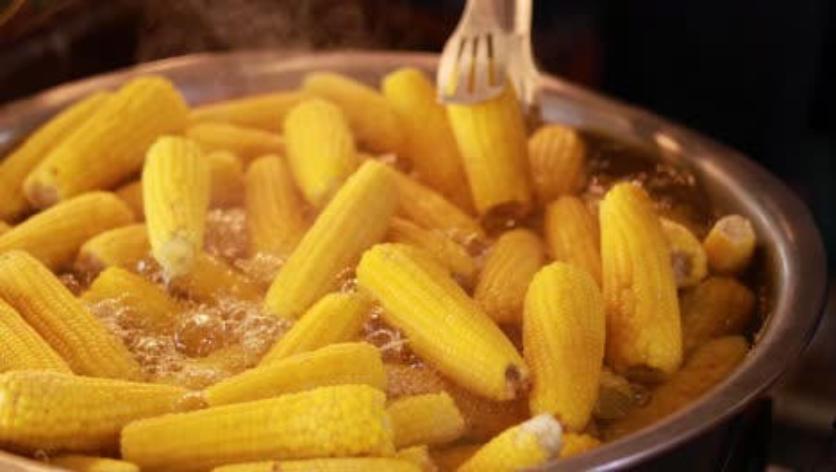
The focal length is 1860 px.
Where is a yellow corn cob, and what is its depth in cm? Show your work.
Pixel: (638, 283)
Endpoints: (624, 185), (649, 365)
Size in pixels = sqrt((649 - 624)**2 + (365 - 185)**2) = 182 px
True size ~ 13.5 cm
Distance = focal length * true size / size in pixels = 1860 * 13.5 / 182 = 138.0 cm
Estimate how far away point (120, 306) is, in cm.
137.8
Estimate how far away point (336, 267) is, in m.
1.39
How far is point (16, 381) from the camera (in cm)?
120.7
